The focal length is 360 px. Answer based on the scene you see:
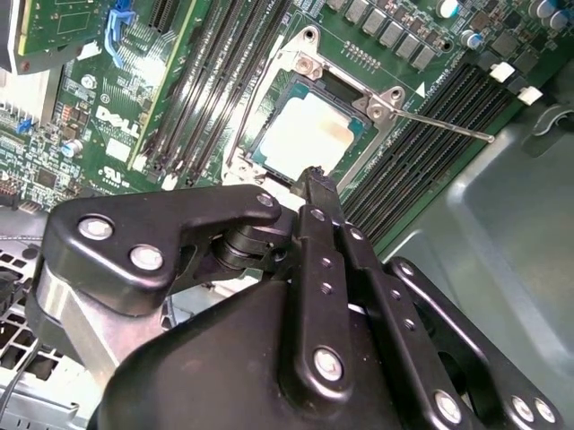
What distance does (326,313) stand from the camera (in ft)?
0.250

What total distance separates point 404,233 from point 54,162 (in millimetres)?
232

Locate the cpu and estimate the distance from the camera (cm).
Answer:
(309, 134), 19.8 cm

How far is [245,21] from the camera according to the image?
0.175 meters

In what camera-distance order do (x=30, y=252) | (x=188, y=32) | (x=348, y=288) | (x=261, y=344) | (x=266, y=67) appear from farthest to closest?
(x=30, y=252) → (x=266, y=67) → (x=188, y=32) → (x=348, y=288) → (x=261, y=344)

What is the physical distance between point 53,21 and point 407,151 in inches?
7.01

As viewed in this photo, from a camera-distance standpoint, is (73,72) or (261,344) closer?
(261,344)

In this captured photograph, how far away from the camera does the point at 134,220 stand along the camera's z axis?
0.258ft

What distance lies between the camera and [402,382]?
73mm

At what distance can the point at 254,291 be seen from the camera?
3.24 inches

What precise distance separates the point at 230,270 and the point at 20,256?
255mm

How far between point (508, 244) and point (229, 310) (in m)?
0.151

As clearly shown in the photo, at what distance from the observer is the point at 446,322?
0.107 meters

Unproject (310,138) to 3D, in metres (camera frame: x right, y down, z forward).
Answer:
(0.014, -0.041, 0.199)

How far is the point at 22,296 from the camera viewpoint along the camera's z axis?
0.844ft

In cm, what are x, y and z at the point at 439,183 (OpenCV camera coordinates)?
(9.5, -1.8, 21.8)

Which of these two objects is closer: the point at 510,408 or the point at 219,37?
the point at 510,408

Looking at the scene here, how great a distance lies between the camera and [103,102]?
202 millimetres
